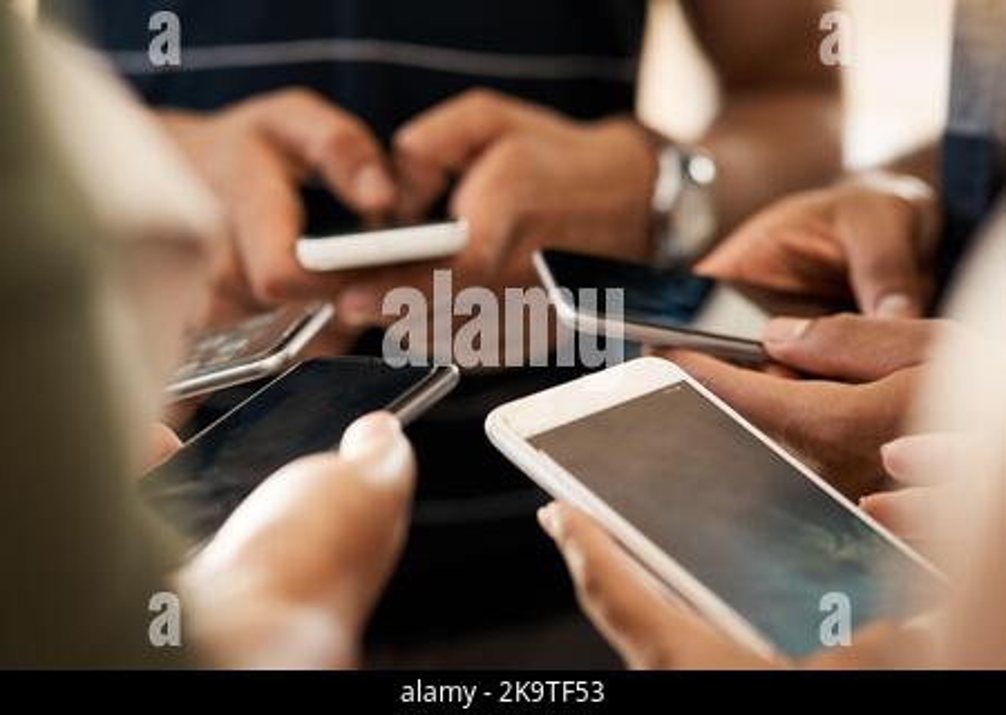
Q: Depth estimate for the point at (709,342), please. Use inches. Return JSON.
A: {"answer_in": 23.5}
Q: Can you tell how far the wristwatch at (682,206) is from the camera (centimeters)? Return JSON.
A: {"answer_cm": 82.8}
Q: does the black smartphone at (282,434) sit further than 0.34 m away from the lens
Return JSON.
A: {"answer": true}
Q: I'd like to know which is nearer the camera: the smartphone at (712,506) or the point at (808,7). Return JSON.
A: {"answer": "smartphone at (712,506)"}
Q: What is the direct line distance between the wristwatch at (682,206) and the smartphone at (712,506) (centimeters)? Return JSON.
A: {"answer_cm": 35.5}
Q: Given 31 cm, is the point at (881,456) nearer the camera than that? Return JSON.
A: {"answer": false}
